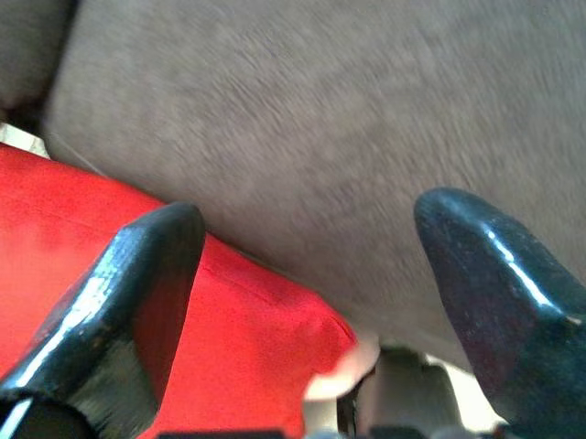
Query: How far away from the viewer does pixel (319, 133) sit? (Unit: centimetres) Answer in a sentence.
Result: The range from the camera to pixel (319, 133) is 15.6 cm.
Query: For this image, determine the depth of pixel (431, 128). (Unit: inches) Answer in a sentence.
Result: The distance between the lens and pixel (431, 128) is 5.4 in.
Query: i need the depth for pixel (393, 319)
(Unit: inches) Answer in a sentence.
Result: The distance between the lens and pixel (393, 319) is 6.2 in.
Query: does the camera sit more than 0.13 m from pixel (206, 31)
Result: yes
